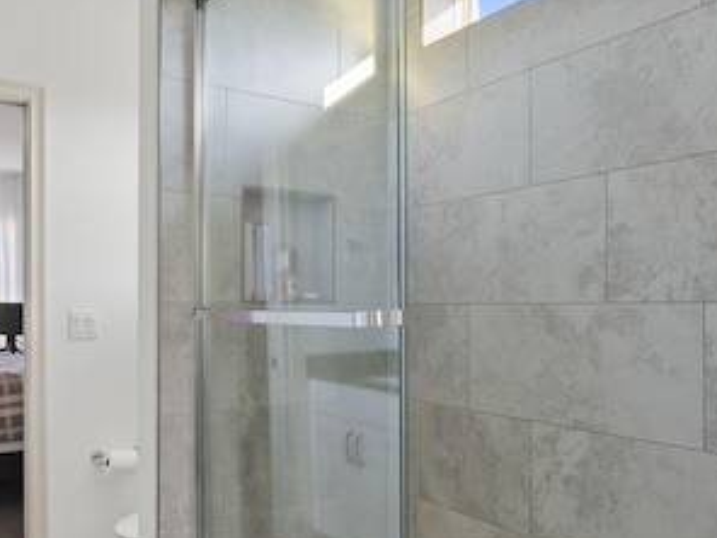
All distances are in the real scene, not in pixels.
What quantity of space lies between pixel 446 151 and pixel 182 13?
0.90 m

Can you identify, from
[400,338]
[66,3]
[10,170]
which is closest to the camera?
[400,338]

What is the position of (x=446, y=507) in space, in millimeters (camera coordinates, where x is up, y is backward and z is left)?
(-746, -2003, -255)

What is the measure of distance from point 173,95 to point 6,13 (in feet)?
4.43

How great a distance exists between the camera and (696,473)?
149cm

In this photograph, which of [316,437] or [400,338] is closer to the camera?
[400,338]

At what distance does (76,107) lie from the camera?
2684 mm

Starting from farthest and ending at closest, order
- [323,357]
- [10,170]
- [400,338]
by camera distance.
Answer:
1. [10,170]
2. [323,357]
3. [400,338]

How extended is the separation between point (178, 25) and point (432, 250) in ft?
3.38

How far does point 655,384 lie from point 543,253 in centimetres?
44

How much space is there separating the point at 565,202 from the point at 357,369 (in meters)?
0.79

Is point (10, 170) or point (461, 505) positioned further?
point (10, 170)

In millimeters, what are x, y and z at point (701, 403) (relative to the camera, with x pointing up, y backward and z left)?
(-298, -1501, -712)

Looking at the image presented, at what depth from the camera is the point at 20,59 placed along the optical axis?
8.36 feet

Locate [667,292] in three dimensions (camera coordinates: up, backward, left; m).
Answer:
(-0.06, -1.58, -0.67)

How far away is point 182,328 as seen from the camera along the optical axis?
1737 mm

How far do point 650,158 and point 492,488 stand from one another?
96cm

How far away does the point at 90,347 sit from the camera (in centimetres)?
265

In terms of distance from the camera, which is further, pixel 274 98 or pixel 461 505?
pixel 461 505

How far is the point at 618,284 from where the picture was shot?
65.6 inches

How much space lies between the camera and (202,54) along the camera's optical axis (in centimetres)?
180

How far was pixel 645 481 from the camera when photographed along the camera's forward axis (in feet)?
5.17

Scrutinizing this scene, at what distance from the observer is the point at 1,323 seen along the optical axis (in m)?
5.86
